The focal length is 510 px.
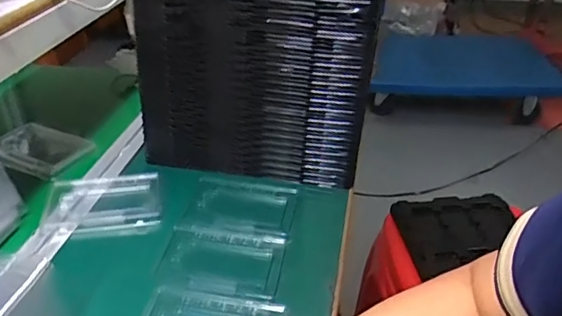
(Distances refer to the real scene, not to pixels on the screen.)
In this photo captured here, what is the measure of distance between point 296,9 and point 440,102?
1841mm

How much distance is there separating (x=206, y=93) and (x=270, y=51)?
0.100m

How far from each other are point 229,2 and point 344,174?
244mm

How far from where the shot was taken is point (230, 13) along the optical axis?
555 mm

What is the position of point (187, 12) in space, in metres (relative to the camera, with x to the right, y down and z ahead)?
(-0.104, -0.163, 0.565)

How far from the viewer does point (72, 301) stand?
468mm

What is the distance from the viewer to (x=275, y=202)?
611 millimetres

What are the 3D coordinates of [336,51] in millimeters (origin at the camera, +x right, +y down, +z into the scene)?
(60, -116, 552)

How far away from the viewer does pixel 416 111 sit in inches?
86.50

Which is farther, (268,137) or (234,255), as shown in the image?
(268,137)

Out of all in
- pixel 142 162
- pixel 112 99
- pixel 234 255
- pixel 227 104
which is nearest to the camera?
pixel 234 255

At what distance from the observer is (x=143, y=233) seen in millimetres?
563

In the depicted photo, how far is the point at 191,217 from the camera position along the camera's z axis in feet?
1.894

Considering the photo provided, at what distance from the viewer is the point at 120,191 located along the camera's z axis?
0.619 meters

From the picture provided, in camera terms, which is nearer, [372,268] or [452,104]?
[372,268]

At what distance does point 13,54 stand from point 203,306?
319 millimetres

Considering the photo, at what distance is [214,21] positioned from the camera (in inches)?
22.26

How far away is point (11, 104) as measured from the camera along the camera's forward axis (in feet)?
3.082

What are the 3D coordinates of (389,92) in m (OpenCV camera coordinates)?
(0.450, -0.273, 2.116)

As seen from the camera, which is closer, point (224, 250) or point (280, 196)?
point (224, 250)

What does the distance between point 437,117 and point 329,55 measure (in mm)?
1725

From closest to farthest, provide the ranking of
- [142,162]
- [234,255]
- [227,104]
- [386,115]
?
[234,255] < [227,104] < [142,162] < [386,115]

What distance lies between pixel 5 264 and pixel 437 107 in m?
2.083
